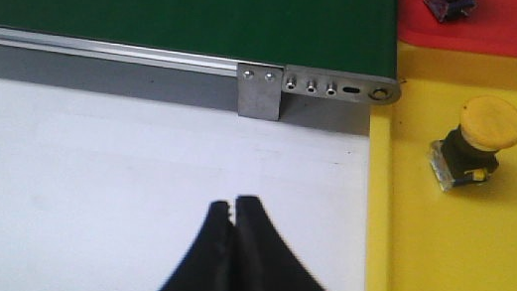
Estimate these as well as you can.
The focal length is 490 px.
**For alignment with the yellow tray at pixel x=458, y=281, how much vertical motion in the tool frame does the gripper need?
(A) up: 15 cm
(B) down: 15 cm**
B

**Find the offset of the bare long green belt from the fingertip point, expressed in the gripper frame.
(A) right: 4 cm, then up: 1 cm, then forward: 27 cm
(B) left: 4 cm, then up: 1 cm, then forward: 27 cm**
A

**Distance, please: fingertips to the yellow button.
(A) 25 cm
(B) 36 cm**
A

**How far left or right should I steer the arm to line up with the yellow tray?
(A) right: 15 cm
(B) left: 15 cm**
A

**At what distance from the camera does the yellow tray appear?
(A) 223 cm
(B) 117 cm
(C) 62 cm
(D) 32 cm**
D

